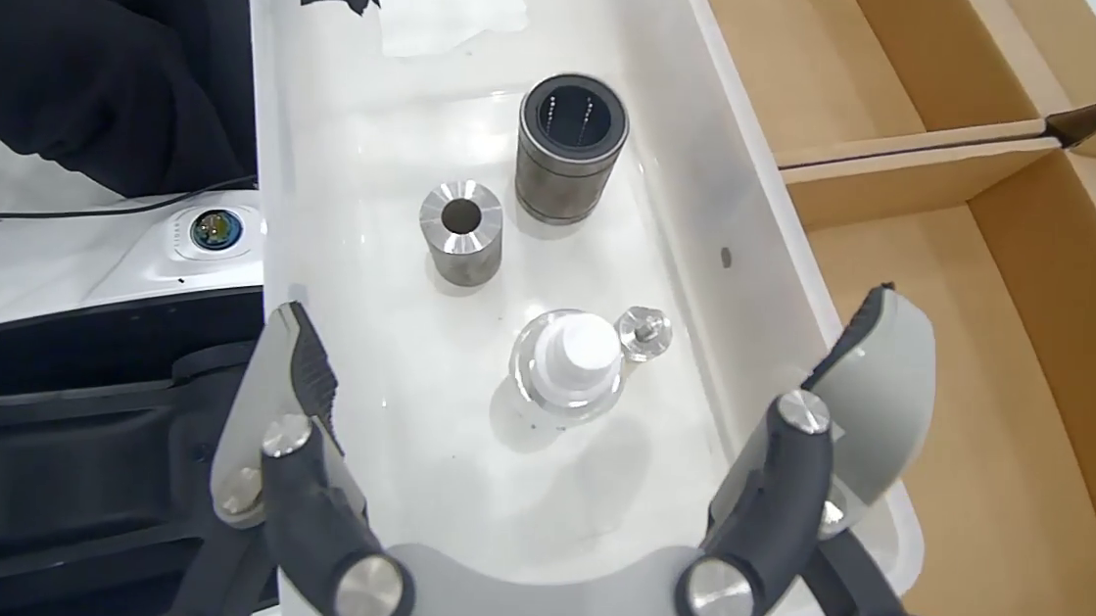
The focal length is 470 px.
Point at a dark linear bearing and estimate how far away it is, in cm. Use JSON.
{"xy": [570, 151], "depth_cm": 21.1}
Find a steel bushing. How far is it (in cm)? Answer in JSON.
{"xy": [459, 234], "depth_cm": 23.1}
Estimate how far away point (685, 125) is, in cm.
23.7
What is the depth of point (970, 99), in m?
0.292
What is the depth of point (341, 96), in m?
0.280
